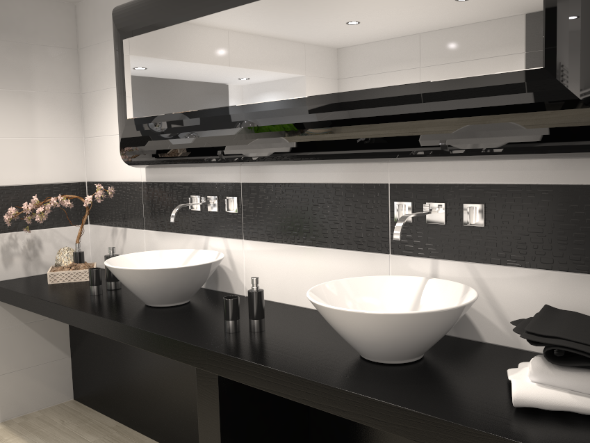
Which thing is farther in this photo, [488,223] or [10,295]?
[10,295]

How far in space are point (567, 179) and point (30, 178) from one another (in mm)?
3045

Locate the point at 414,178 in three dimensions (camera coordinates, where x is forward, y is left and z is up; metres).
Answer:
(2.31, -0.45, 0.16)

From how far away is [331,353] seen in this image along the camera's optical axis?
2099 mm

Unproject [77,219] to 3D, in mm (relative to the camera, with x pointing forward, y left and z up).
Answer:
(3962, 1401, 13)

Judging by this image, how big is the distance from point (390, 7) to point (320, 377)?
1.20 m

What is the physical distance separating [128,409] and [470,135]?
8.49 ft

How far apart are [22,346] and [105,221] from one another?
0.90 m

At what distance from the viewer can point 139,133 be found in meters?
3.09

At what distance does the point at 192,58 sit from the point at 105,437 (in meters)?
2.14

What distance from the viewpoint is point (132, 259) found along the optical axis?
10.1 feet

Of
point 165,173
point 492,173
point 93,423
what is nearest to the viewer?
point 492,173

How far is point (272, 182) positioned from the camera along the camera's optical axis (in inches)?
111

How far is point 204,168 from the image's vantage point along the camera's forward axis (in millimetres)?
3152

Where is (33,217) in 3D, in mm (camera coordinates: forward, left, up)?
(3753, 1595, 26)

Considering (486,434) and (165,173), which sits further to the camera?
(165,173)

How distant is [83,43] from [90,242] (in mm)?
1266

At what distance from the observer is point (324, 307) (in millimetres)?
1892

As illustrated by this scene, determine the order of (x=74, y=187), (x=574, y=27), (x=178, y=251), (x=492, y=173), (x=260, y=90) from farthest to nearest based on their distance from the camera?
(x=74, y=187)
(x=178, y=251)
(x=260, y=90)
(x=492, y=173)
(x=574, y=27)

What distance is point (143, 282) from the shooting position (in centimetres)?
271

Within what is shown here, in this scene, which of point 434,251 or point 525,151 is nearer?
point 525,151

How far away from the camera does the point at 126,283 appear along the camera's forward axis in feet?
9.10

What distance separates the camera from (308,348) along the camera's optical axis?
2.16 m
